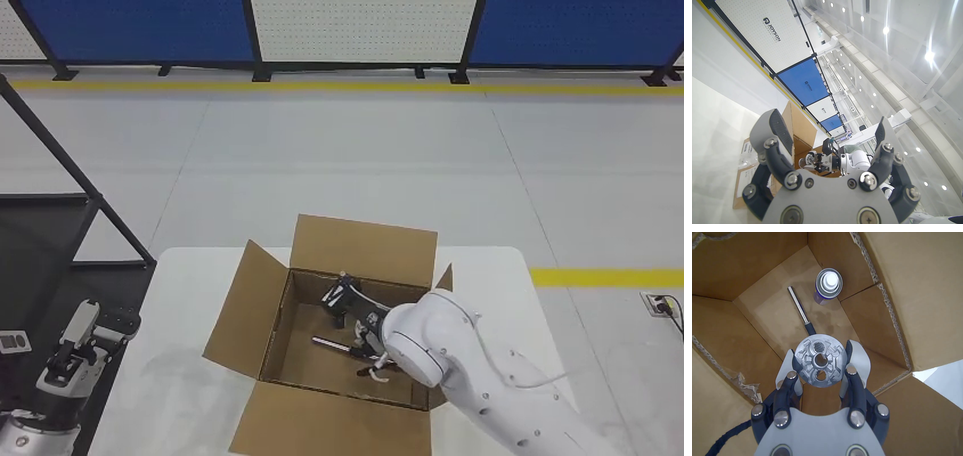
i need the depth for the round grey cast-metal disc at (x=811, y=371)
I need it in mm. Answer in a sentence.

From the viewpoint of this photo, the round grey cast-metal disc at (x=811, y=371) is 111 mm away.

Which of these is closer to the viewer: the white cap at (x=829, y=284) or the open brown cardboard box at (x=883, y=295)? Answer in a sentence.

When the white cap at (x=829, y=284) and the open brown cardboard box at (x=883, y=295) are compared by distance to the camera, the closer is the open brown cardboard box.

how far apart the round grey cast-metal disc at (x=811, y=371) and the open brown cardboard box at (x=883, y=295)
I need it in mm. Answer in a sentence.

The Euclidean distance from the round grey cast-metal disc at (x=811, y=371) to the open brown cardboard box at (x=883, y=295) measures 121 mm.

What's the depth of the spot at pixel (x=792, y=341) in this frame, in mm? Answer in a sentence.

The distance between the lens and the spot at pixel (x=792, y=341) is 277 mm.

Which sits closer to the camera, the spot at pixel (x=915, y=344) or the black grip at (x=810, y=329), in this frame? Answer in a sentence.

Between the spot at pixel (x=915, y=344) and the black grip at (x=810, y=329), the lens is nearest to the spot at pixel (x=915, y=344).

Depth-wise, which is further back, the spot at pixel (x=834, y=356) or the spot at pixel (x=804, y=314)? Answer in a sentence.

Between the spot at pixel (x=834, y=356) and the spot at pixel (x=804, y=314), the object deeper in the scene is the spot at pixel (x=804, y=314).

Would you say the spot at pixel (x=823, y=383) sits under 76 mm away from the camera? Answer yes or no.

No

